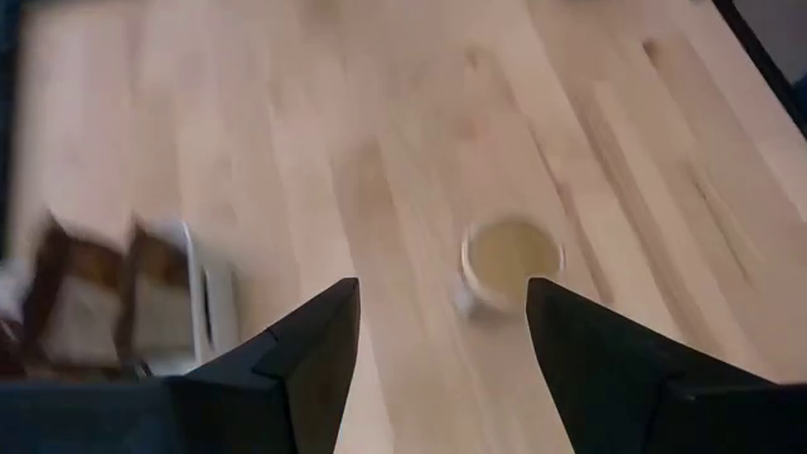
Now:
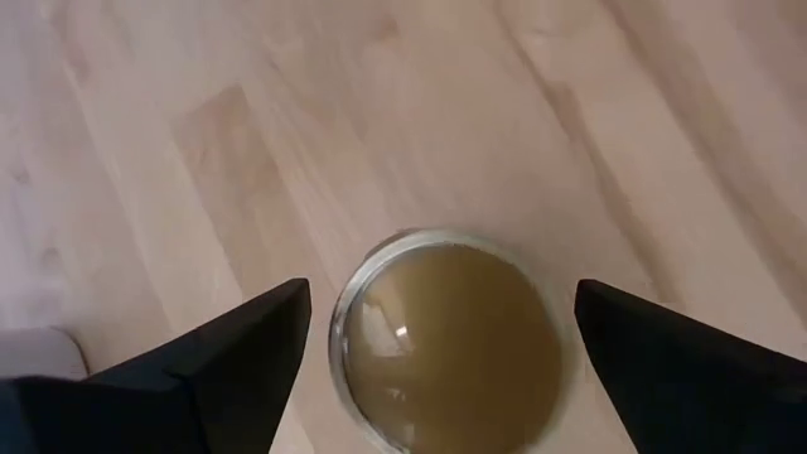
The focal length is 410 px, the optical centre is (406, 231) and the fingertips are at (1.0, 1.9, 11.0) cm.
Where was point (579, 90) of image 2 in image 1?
[574, 189]
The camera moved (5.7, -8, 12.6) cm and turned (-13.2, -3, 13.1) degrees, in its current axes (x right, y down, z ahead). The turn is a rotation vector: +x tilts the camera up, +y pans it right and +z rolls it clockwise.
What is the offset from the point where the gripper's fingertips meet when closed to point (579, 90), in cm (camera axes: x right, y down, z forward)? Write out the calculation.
In image 1: (574, 189)
Lens distortion: small
With the camera's turn undone = (574, 189) rotated by (13.2, 3, -13.1) degrees = (585, 44)
Parallax in y = 44 - 90 = -46 px
Pixels from centre = 44 - 231 = -187 px
Depth = (focal length × move down - pixels from centre × move ahead) / parallax = (410 × (-8) - (-187) × 12.6) / (-46) = (-3280 - (-2356.2)) / (-46) = -923.8 / (-46) = 20.1 cm
Right of the camera = (x - centre x) × depth / focal length = (579 - 406) × 20.1 / 410 = 8.5 cm
Down from the camera = (y - centre y) × depth / focal length = (90 - 231) × 20.1 / 410 = -6.9 cm
From the fingertips = (right, down, depth) - fingertips = (8.5, -6.9, 20.1) - (1.0, 1.9, 11.0) = (7.5, -8.8, 9.1) cm
Would the fingertips close on that exact spot? no
